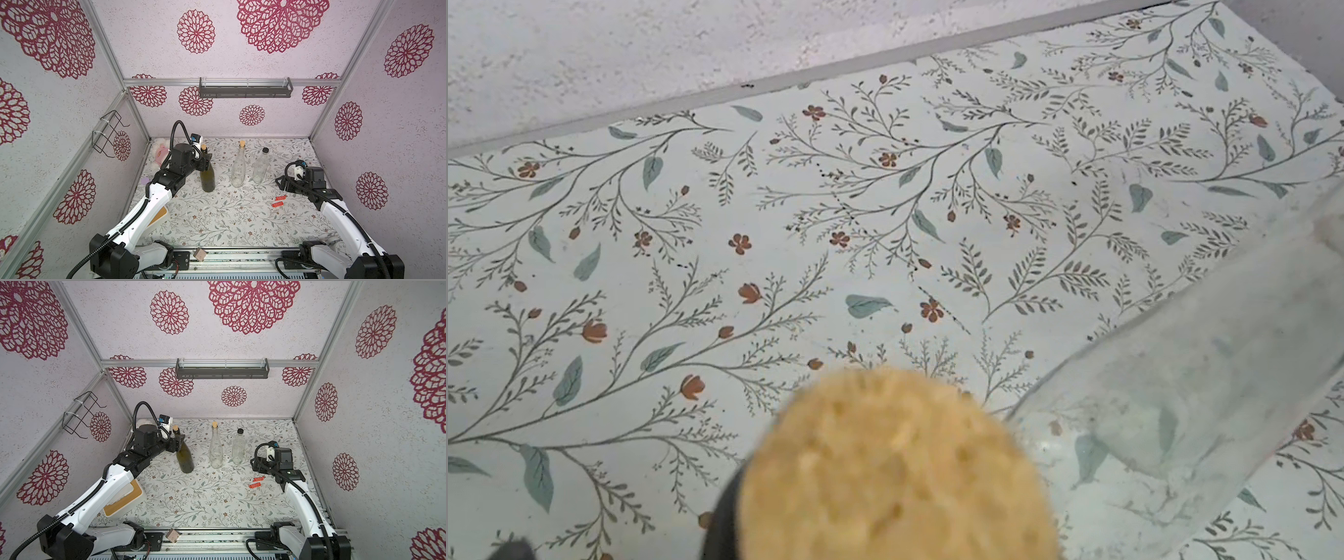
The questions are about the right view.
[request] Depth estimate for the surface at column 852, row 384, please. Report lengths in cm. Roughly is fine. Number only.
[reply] 6
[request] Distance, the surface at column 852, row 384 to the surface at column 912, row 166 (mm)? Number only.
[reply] 475
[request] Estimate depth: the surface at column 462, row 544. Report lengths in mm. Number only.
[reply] 326
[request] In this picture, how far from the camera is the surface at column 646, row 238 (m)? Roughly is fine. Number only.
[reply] 0.44
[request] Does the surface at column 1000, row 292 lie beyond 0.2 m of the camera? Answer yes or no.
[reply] yes
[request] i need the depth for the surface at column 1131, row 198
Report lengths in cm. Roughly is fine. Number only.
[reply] 56
